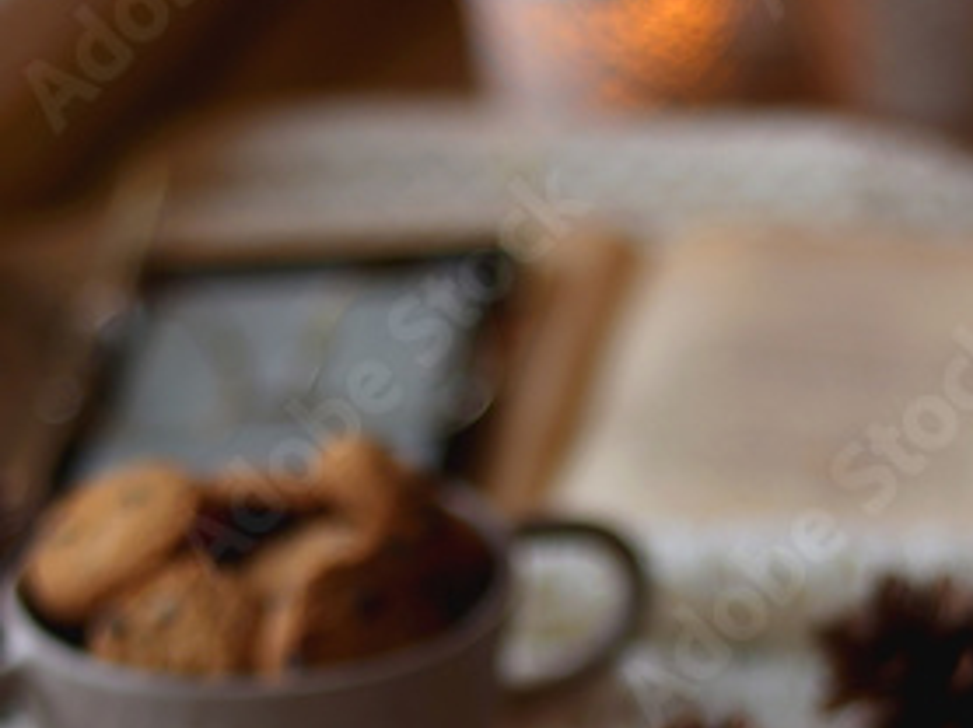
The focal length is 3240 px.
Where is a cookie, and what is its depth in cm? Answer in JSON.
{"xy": [106, 537], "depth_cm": 76.3}
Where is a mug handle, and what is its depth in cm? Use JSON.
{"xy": [610, 628], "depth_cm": 83.0}
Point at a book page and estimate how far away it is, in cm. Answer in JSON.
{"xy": [862, 383], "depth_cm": 101.2}
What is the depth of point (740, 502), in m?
0.946
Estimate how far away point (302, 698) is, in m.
0.742
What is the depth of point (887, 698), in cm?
79.5
